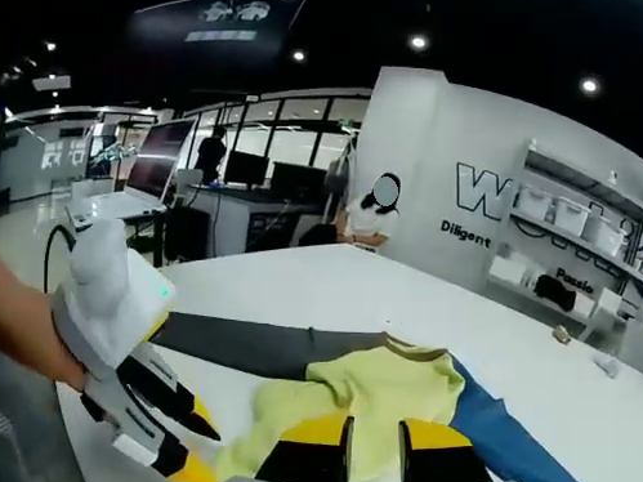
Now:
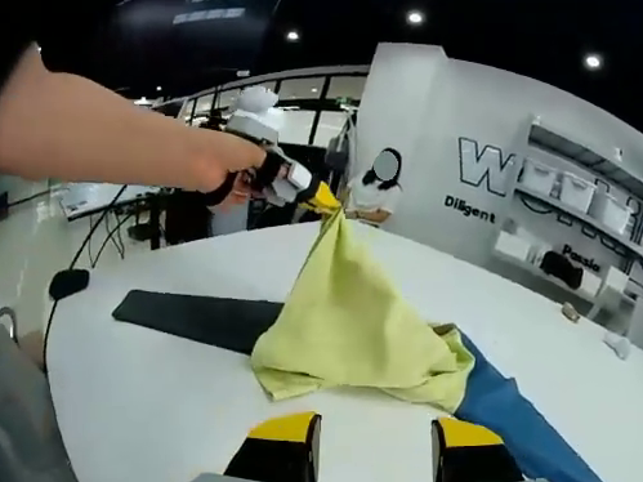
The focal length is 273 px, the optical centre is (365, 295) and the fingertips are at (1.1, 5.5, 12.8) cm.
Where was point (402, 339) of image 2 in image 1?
[395, 362]
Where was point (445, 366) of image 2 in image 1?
[436, 388]
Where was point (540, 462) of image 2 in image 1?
[526, 476]
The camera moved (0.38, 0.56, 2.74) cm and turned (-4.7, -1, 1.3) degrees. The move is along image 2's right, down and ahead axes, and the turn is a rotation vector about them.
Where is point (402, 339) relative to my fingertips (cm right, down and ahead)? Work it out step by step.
Match in image 1: (395, 362)
Lens distortion: small
With the camera's turn undone = (395, 362) rotated by (4.7, 1, -1.3) degrees = (401, 338)
Disparity in x = 401 - 402 = -1 px, too small to triangulate
Depth by eye ~ 31.0 cm
Right of the camera = (x - centre x) * depth / focal length = (402 - 365) * 31.0 / 273 = 4.2 cm
Down from the camera = (y - centre y) * depth / focal length = (339 - 295) * 31.0 / 273 = 5.0 cm
From the fingertips = (right, down, depth) - fingertips = (4.2, 5.0, 31.0) - (1.1, 5.5, 12.8) = (3.1, -0.5, 18.2) cm
Between the fingers? no
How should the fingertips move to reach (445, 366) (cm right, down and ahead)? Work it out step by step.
Match in image 1: (436, 388)
Lens distortion: small
With the camera's turn undone = (436, 388) rotated by (4.7, 1, -1.3) degrees = (441, 362)
Disparity in x = 441 - 445 = -4 px, too small to triangulate
Depth by eye ~ 34.4 cm
Right of the camera ~ 10.6 cm
Down from the camera ~ 9.5 cm
From the fingertips = (right, down, depth) - fingertips = (10.6, 9.5, 34.4) - (1.1, 5.5, 12.8) = (9.5, 4.0, 21.6) cm
Between the fingers? no
